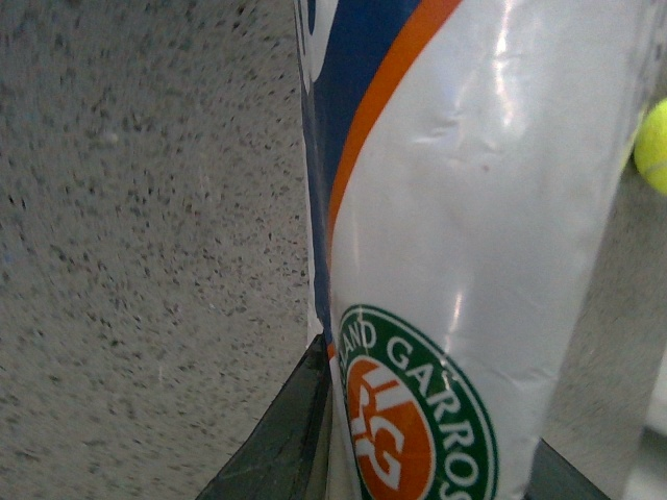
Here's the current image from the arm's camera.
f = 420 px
Measure the surface at x=347, y=432 to the surface at x=50, y=330, straight line. (in metres) Answer in a sentence.
=> The surface at x=347, y=432 and the surface at x=50, y=330 sit about 0.119 m from each other.
Measure the surface at x=217, y=141 to the surface at x=5, y=256, straight line. (in metres) Answer in a sentence.
=> The surface at x=217, y=141 and the surface at x=5, y=256 sit about 0.078 m from each other.
Measure the surface at x=377, y=191 to the surface at x=256, y=275, straight line. (in metres) Answer in a sentence.
=> The surface at x=377, y=191 and the surface at x=256, y=275 sit about 0.116 m from each other.
Find the depth of the surface at x=347, y=432. (in metres) Answer in a sentence.
=> From where the picture was taken, the surface at x=347, y=432 is about 0.068 m away.
Verify: the surface at x=256, y=275 has smaller depth from the camera than the surface at x=5, y=256. (Y/N)
=> N
Which one is closer up, the surface at x=217, y=141 or the surface at x=377, y=191? Answer in a sentence.
=> Between the surface at x=217, y=141 and the surface at x=377, y=191, the one closer to the camera is the surface at x=377, y=191.
